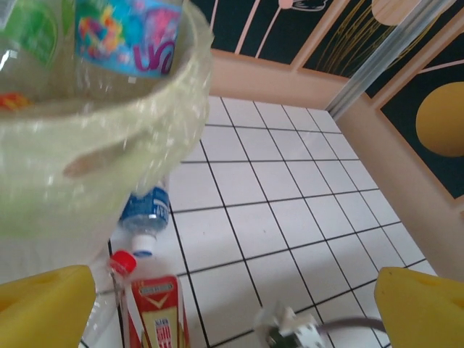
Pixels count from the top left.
**Question:** Suppose a depth sensor's output is colored so far things are bright and near things are dark. Which of the white cap at pixel (143, 243) or the bottle at pixel (126, 38) shows up darker?
**Answer:** The bottle

**Question:** If someone blew on the white cap at pixel (143, 243) from the side facing the middle of the photo, which way would it drift in the image, left or right?
**Answer:** Left

